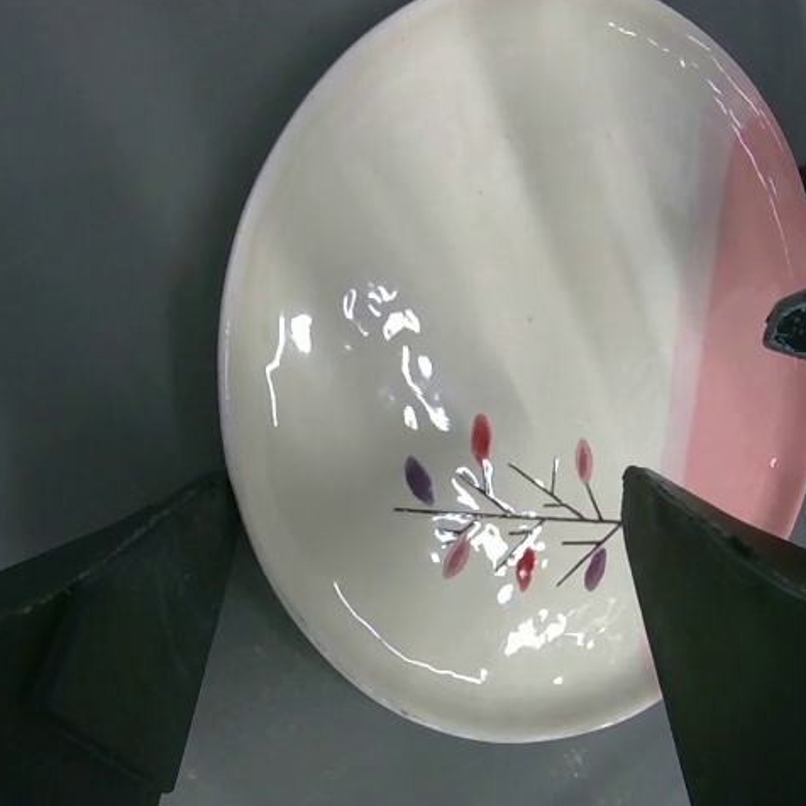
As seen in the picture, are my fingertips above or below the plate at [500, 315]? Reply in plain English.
The fingertips appear below the plate at [500, 315] in the picture.
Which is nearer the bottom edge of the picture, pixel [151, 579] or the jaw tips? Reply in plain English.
Pixel [151, 579] is nearer the bottom of the picture than the jaw tips.
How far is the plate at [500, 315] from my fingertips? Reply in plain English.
Distance is 4.9 cm.
